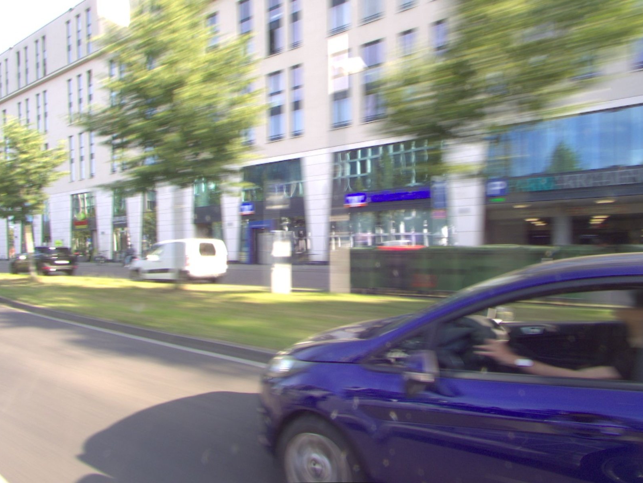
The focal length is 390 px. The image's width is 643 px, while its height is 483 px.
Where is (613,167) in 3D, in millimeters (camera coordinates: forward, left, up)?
(17008, -12932, 3141)

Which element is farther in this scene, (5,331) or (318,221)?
(318,221)

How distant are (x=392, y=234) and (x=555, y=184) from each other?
8.73 m

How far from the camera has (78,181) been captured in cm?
4252

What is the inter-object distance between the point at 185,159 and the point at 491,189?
1459 cm

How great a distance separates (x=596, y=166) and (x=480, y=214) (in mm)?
5413

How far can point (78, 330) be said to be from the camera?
312 inches

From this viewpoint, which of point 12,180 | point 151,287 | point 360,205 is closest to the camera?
point 151,287

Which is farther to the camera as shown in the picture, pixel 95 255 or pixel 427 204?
pixel 95 255

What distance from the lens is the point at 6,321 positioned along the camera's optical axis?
29.9 ft

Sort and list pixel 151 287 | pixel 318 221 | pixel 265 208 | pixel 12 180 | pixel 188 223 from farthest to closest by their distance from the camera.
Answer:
pixel 188 223 > pixel 265 208 > pixel 318 221 > pixel 12 180 > pixel 151 287

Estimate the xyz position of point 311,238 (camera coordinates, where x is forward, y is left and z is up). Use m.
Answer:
(25.87, 0.61, 0.16)

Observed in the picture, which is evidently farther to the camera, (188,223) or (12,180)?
(188,223)

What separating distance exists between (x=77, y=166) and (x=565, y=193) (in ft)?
146

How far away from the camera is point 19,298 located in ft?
40.1

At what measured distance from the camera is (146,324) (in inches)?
297

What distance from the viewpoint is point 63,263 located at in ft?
74.4

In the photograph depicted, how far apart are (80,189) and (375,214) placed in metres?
34.0

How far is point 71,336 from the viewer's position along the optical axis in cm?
736

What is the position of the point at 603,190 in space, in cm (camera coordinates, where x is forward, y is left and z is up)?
(1721, -1262, 221)

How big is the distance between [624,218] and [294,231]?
21311 millimetres

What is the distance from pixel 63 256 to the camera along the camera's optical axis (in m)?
22.6

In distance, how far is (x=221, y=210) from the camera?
30815 millimetres
